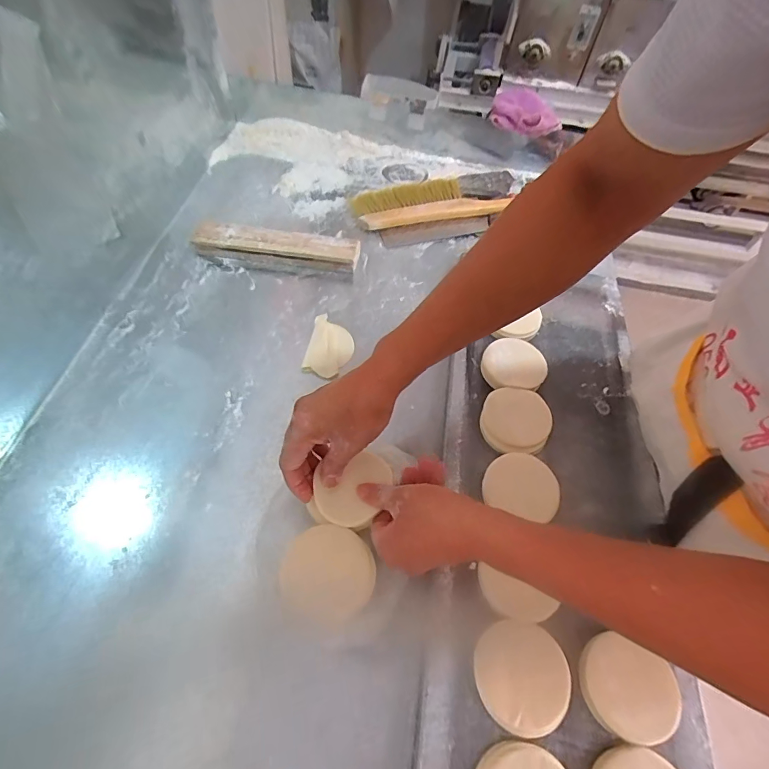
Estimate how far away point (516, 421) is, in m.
0.515
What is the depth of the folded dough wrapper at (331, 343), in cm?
60.6
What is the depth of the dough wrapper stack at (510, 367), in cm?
58.2
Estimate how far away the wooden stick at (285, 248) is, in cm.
68.1
